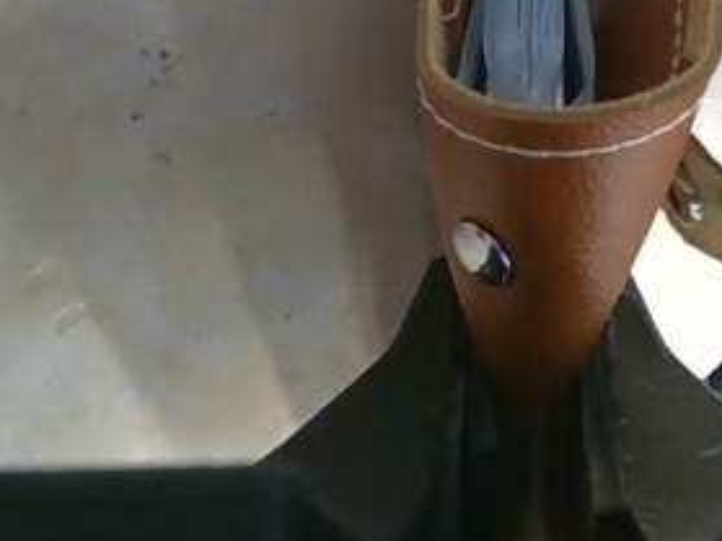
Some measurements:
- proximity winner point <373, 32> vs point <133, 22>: point <133, 22>
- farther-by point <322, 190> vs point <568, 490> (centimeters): 3.8
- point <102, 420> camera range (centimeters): 14.7
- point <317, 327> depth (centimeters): 16.4
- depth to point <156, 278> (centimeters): 14.3
